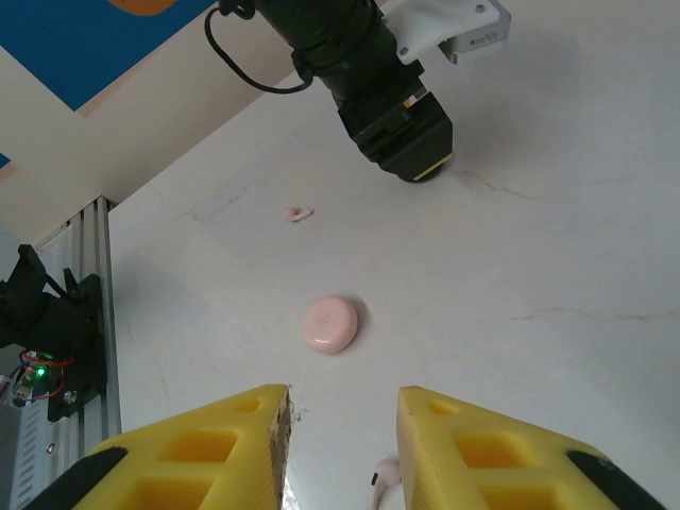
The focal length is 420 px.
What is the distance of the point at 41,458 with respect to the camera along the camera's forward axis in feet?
1.38

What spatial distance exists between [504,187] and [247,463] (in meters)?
0.35

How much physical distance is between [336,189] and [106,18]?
1.430ft

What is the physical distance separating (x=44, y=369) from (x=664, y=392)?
0.58 meters

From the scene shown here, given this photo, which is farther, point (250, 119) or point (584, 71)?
point (250, 119)

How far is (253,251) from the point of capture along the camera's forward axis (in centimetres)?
45.8

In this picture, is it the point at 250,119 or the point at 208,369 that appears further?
the point at 250,119

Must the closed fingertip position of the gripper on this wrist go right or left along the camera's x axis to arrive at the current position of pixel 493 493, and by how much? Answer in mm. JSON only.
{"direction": "right", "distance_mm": 20}

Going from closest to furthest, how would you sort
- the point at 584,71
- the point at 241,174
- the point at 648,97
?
the point at 648,97 < the point at 584,71 < the point at 241,174

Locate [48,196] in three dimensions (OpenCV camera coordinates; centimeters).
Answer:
(-47.9, -9.8, 68.4)

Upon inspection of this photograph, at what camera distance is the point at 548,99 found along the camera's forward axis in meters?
0.39

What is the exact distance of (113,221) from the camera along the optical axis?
2.139ft

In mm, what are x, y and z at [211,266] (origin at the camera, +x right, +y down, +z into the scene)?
(-143, 13, 475)

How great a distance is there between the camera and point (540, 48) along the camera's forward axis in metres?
0.44

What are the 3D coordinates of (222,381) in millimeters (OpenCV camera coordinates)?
(-103, 114, 373)

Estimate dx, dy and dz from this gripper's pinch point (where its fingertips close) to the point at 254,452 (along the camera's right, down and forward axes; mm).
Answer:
(-14, -3, -30)

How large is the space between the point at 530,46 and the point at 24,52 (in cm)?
64.9

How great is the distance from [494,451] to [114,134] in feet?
2.47

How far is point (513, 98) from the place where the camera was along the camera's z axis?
1.364 feet

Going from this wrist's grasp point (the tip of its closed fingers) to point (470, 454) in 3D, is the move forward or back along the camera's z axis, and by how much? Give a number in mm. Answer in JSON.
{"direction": "back", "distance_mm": 23}

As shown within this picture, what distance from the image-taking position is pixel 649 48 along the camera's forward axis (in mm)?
376

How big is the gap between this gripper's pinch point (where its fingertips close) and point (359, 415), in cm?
22.3

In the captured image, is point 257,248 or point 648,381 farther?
point 257,248

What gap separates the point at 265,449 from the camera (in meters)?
0.07

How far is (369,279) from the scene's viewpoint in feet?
1.20

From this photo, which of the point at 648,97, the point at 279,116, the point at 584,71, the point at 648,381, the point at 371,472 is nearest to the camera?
the point at 648,381

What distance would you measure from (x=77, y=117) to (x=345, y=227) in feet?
1.64
